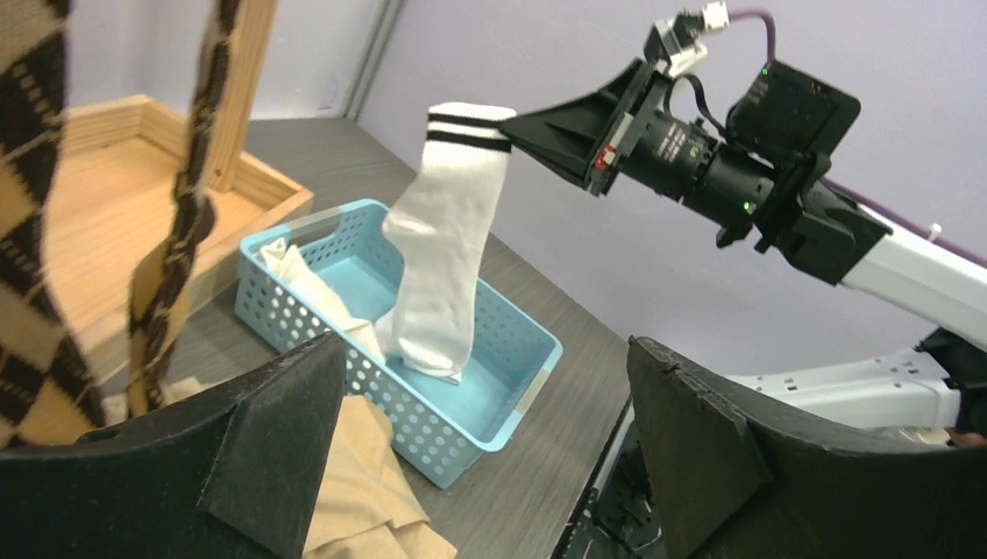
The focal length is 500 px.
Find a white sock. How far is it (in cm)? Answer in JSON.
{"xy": [440, 218], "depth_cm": 41.3}
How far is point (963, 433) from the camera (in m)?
0.45
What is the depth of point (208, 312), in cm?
47.3
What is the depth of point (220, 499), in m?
0.08
